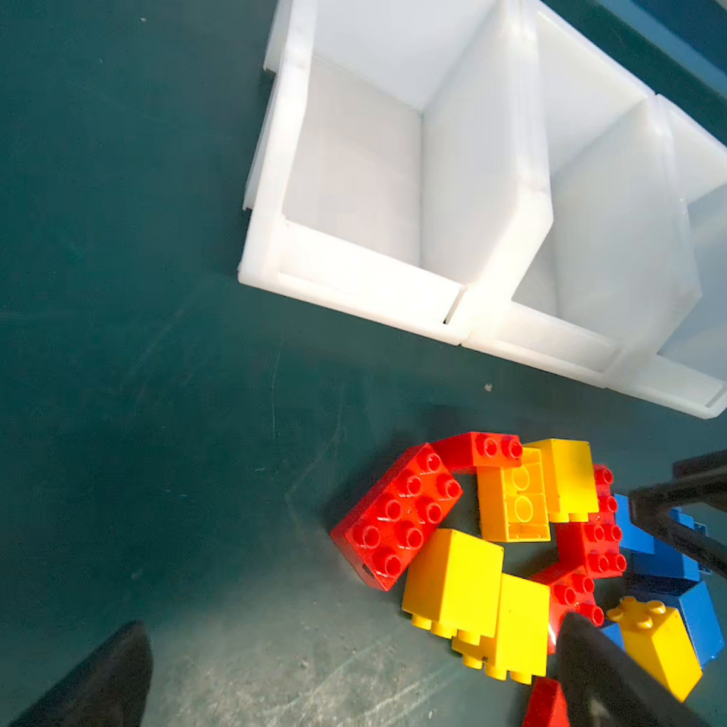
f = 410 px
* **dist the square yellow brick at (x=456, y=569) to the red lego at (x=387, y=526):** 3.5 centimetres
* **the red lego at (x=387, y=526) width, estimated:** 3.3 centimetres
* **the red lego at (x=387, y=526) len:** 6.4 centimetres
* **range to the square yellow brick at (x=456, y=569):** 18.4 centimetres
